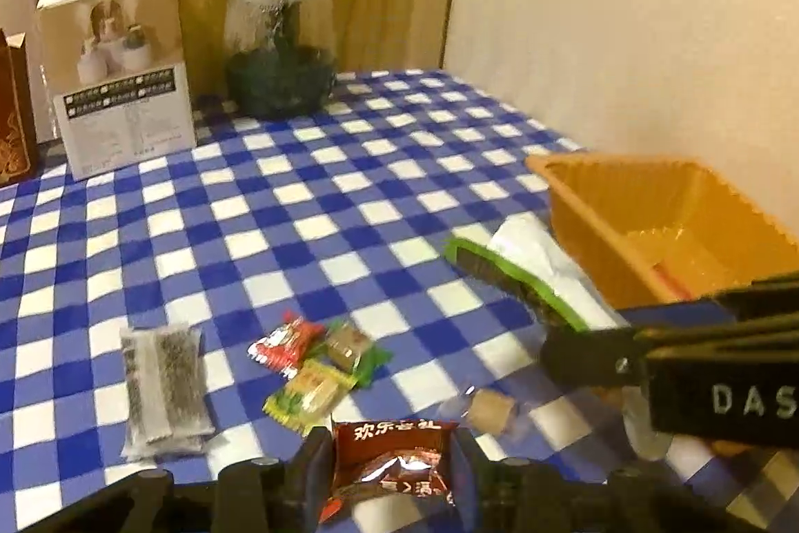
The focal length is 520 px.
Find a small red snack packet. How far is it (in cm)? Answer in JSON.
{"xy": [288, 342], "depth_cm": 27.9}
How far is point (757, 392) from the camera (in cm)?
8.2
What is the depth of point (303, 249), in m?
0.365
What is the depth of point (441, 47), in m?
0.703
